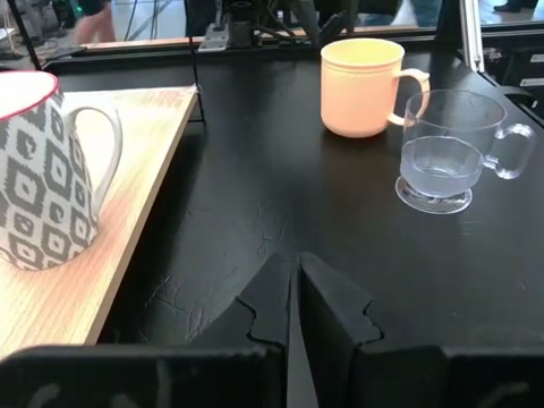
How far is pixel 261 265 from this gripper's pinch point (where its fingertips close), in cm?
16.2

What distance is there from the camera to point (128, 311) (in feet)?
0.80

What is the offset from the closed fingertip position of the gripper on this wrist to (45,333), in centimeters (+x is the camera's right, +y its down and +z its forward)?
(-12.9, 5.0, 8.3)

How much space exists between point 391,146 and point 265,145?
13.0 cm

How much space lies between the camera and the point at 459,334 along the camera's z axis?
0.736 feet

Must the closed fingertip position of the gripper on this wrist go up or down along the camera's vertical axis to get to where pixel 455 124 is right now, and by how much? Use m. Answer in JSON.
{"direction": "up", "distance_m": 0.085}

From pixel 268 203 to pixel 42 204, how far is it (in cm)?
17.4

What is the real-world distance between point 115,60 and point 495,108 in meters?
0.57

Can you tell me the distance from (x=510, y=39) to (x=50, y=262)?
27.10 inches

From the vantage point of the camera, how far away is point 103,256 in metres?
0.23

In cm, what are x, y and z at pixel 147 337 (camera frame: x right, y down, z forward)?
(-7.9, 8.4, 22.7)

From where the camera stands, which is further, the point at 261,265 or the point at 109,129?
the point at 109,129

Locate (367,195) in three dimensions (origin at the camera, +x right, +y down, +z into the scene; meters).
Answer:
(0.083, -0.007, 0.325)

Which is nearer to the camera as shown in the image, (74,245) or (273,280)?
(273,280)

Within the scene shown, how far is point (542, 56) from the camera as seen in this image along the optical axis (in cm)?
59.8

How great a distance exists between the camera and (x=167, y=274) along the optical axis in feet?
0.87

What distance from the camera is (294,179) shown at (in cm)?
34.6

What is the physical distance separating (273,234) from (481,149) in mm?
165

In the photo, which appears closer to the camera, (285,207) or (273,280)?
(273,280)

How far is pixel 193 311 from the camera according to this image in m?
0.24

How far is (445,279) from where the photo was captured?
0.838ft

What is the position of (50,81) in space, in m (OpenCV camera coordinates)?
(-0.127, -0.070, 0.204)

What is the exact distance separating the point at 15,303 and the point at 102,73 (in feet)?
1.58

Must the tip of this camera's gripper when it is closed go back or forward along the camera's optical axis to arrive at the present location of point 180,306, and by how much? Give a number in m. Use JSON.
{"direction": "forward", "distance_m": 0.135}

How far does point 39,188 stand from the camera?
196 mm

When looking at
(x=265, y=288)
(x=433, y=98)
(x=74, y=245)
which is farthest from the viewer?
(x=433, y=98)

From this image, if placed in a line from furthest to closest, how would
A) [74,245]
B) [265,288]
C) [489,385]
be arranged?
[74,245] → [265,288] → [489,385]
